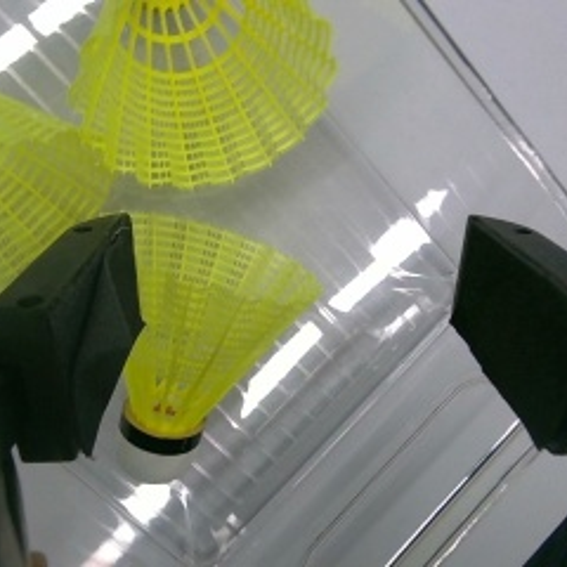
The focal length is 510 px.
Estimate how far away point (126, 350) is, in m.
0.106
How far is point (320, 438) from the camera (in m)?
0.195
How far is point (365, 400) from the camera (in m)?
0.198
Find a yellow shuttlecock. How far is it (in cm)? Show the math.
Pixel: (206, 76)
Endpoints: (72, 94), (324, 94)
Apparent size = 324 − 72 = 252 px
Real size ≈ 7.5 cm
Distance = focal length × real size ÷ apparent size = 510 × 7.5 ÷ 252 = 15.2 cm
